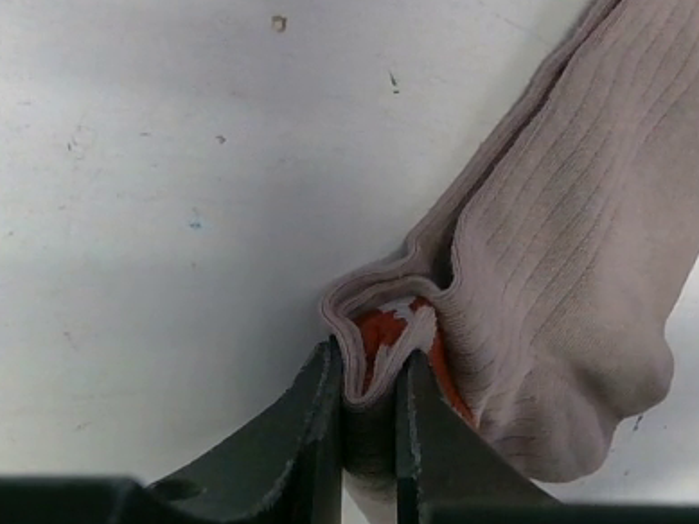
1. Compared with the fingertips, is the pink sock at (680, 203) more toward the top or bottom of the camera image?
top
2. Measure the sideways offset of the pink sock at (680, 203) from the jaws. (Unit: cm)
7.9 cm to the right
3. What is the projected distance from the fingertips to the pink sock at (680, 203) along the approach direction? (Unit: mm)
approximately 55 mm
